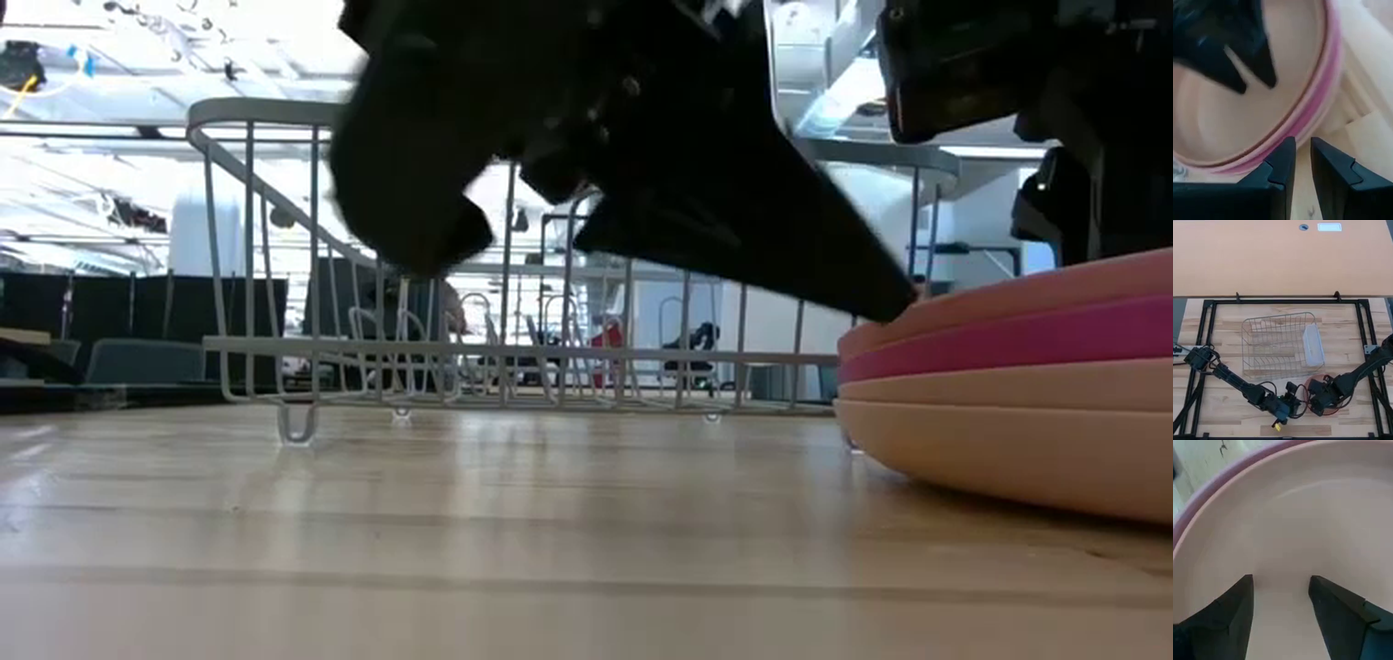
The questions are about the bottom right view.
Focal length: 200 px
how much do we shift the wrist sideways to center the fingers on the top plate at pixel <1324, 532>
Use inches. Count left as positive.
-1.0
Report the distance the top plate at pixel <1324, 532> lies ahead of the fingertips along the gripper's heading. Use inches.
0.8
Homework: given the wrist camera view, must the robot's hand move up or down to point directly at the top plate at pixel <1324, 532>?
up
